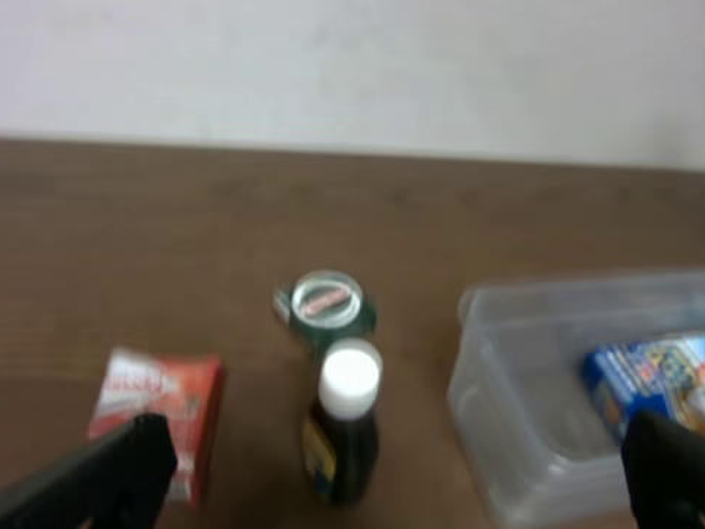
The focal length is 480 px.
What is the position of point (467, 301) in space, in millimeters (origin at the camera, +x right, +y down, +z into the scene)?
(77, 25, 314)

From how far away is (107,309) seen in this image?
0.408 m

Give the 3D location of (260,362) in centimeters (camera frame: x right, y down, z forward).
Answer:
(-7.1, 7.7, 38.1)

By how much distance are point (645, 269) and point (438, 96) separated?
0.329 m

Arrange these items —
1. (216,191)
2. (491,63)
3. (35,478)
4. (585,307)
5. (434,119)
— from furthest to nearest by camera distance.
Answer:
(434,119) > (491,63) > (216,191) > (585,307) > (35,478)

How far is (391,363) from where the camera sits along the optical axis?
0.390m

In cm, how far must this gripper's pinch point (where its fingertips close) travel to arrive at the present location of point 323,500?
23.4

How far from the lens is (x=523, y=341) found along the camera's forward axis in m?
0.362

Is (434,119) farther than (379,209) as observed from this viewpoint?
Yes

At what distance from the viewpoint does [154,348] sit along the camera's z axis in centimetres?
38.0

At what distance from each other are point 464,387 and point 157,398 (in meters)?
0.197

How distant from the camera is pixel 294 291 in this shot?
40.6 centimetres

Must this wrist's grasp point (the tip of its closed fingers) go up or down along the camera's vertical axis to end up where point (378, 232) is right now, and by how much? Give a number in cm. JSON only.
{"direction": "up", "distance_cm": 6.8}

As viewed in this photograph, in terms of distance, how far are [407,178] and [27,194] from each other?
0.423m

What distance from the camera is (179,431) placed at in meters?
0.291

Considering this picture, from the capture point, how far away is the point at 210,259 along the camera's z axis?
18.32 inches

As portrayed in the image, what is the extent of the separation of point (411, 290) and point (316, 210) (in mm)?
155

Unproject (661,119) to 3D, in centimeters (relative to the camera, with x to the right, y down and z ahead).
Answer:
(46.4, -21.7, 67.8)

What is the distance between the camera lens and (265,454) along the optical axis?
32.3cm

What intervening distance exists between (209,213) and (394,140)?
0.270 metres

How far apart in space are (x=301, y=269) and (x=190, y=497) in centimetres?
22.8

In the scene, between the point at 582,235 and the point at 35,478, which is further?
the point at 582,235

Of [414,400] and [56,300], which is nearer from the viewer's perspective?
[414,400]

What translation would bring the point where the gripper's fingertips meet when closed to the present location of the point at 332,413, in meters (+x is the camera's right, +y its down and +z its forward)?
(-0.016, 0.042, 0.150)

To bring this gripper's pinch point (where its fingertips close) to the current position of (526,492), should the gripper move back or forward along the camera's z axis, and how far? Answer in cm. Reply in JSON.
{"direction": "forward", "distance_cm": 16.9}

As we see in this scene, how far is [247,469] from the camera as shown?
314mm

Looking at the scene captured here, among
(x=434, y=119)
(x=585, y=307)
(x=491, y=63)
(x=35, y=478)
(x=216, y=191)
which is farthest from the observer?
(x=434, y=119)
